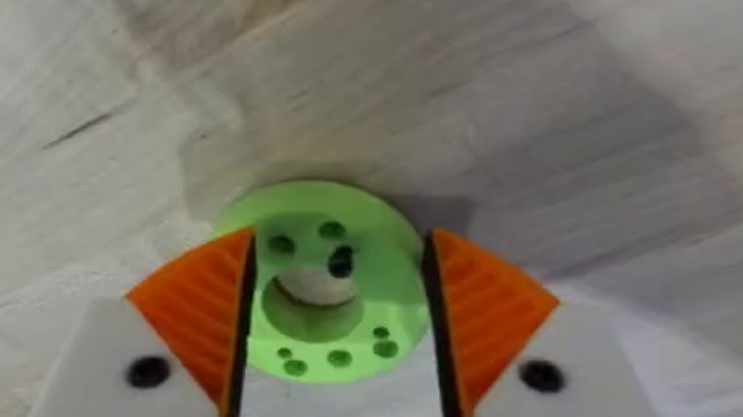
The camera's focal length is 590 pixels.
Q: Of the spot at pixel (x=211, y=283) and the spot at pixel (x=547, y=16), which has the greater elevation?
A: The spot at pixel (x=211, y=283).
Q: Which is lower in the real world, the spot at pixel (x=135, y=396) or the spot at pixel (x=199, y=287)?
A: The spot at pixel (x=199, y=287).
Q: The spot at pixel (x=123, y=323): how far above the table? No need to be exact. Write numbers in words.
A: Eleven centimetres.
